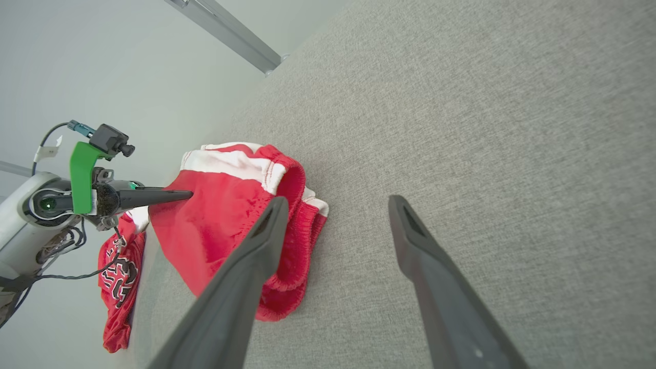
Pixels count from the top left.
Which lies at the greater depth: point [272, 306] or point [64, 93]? point [64, 93]
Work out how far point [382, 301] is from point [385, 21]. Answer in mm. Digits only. 239
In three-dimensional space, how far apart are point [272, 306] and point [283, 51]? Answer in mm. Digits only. 650
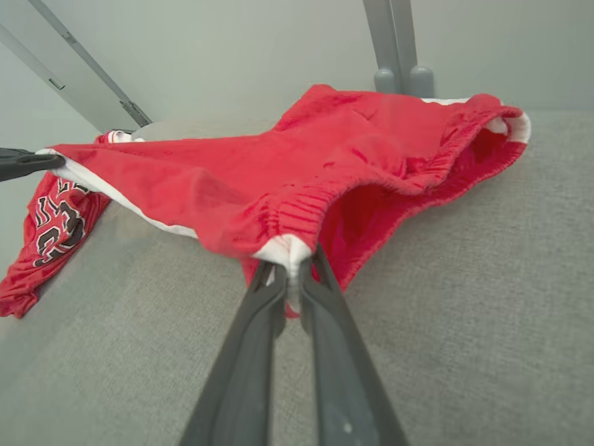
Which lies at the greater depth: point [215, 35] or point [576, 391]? point [215, 35]
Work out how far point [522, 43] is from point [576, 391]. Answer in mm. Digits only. 477
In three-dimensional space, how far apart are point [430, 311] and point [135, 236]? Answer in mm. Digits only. 312
